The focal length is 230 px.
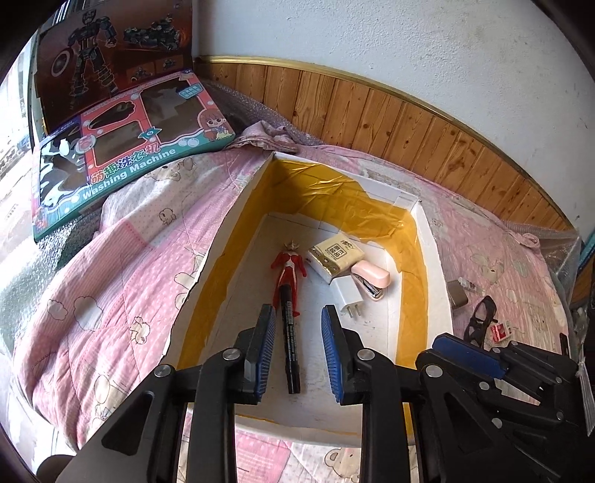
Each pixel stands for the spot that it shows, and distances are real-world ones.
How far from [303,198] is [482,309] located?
16.21 inches

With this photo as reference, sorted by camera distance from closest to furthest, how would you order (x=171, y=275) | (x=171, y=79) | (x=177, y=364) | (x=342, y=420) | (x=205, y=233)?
1. (x=177, y=364)
2. (x=342, y=420)
3. (x=171, y=275)
4. (x=205, y=233)
5. (x=171, y=79)

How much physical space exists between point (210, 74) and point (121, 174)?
1.407 ft

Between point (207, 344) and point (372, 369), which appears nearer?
point (372, 369)

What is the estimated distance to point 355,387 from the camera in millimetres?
67

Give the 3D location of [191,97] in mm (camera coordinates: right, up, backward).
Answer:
(-249, 366, -405)

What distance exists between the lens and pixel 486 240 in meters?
0.497

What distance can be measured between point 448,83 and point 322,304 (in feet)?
2.039

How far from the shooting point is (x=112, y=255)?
0.837 ft

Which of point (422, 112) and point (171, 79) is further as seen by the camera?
point (422, 112)

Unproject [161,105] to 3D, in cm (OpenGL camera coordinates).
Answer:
(-31.4, 34.0, -37.7)

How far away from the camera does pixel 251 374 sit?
73 mm

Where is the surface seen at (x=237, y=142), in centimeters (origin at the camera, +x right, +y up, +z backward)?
(-13.1, 24.3, -45.1)

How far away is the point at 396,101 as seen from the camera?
457 mm

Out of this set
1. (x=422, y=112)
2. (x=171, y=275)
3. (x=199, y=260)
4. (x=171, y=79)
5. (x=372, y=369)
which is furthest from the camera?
(x=422, y=112)

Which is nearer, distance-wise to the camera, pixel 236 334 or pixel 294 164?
pixel 236 334

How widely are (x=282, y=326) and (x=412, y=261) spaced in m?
0.190

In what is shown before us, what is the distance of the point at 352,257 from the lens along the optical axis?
1.064ft

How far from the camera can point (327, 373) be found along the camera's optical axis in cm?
23.9

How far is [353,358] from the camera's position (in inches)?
3.11

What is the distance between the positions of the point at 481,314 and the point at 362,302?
0.894 ft

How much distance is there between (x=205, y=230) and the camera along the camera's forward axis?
344mm

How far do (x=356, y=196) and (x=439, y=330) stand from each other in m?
0.217
